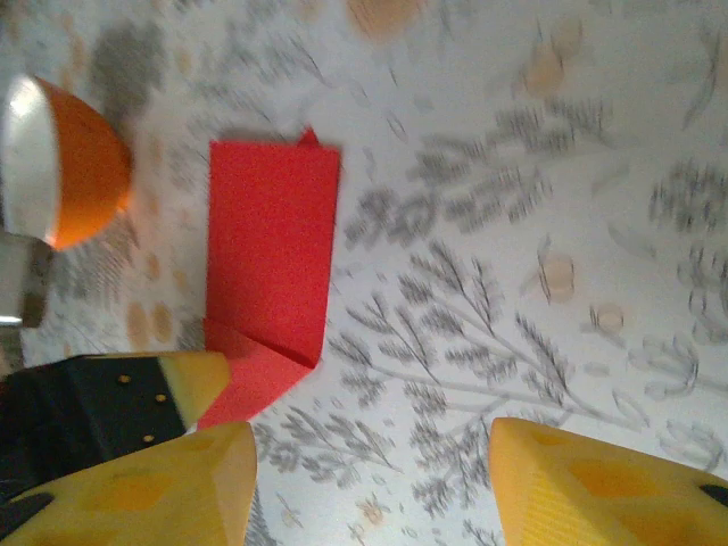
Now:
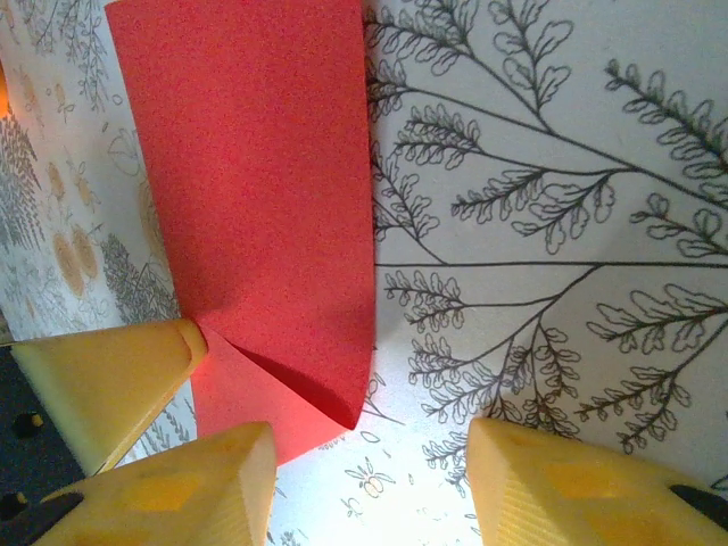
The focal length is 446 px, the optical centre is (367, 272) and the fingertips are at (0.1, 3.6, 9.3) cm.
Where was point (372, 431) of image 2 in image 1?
[380, 476]
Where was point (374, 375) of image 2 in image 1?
[387, 439]
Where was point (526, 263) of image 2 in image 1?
[478, 391]
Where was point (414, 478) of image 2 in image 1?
[404, 509]
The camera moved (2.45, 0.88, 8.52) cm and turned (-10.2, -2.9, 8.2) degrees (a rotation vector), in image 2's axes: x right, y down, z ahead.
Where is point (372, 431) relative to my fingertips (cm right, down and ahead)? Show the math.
Match in image 1: (380, 476)
Lens distortion: small
With the camera's turn undone = (380, 476) rotated by (10.2, 2.9, -8.2) degrees = (423, 382)
Parallax in x = 423 - 372 = 51 px
Pixels from centre = 423 - 367 = 56 px
Depth = (focal length × move right - pixels from centre × move ahead) / parallax = (446 × 2.45 - 56 × 8.52) / 51 = (1092.7 - 477.12) / 51 = 615.58 / 51 = 12.1 cm
Right of the camera = (x - centre x) × depth / focal length = (372 - 367) × 12.1 / 446 = 0.1 cm
Down from the camera = (y - centre y) × depth / focal length = (431 - 272) × 12.1 / 446 = 4.3 cm
From the fingertips = (right, down, depth) - fingertips = (0.1, 4.3, 12.1) - (0.1, 3.6, 9.3) = (0.0, 0.7, 2.8) cm
Between the fingers? no
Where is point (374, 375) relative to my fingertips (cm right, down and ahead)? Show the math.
Match in image 1: (387, 439)
Lens distortion: small
With the camera's turn undone = (387, 439) rotated by (10.2, 2.9, -8.2) degrees = (425, 348)
Parallax in x = 425 - 374 = 51 px
Pixels from centre = 425 - 367 = 58 px
Depth = (focal length × move right - pixels from centre × move ahead) / parallax = (446 × 2.45 - 58 × 8.52) / 51 = (1092.7 - 494.16) / 51 = 598.54 / 51 = 11.7 cm
Right of the camera = (x - centre x) × depth / focal length = (374 - 367) × 11.7 / 446 = 0.2 cm
Down from the camera = (y - centre y) × depth / focal length = (375 - 272) × 11.7 / 446 = 2.7 cm
From the fingertips = (right, down, depth) - fingertips = (0.2, 2.7, 11.7) - (0.1, 3.6, 9.3) = (0.1, -0.9, 2.4) cm
Between the fingers? no
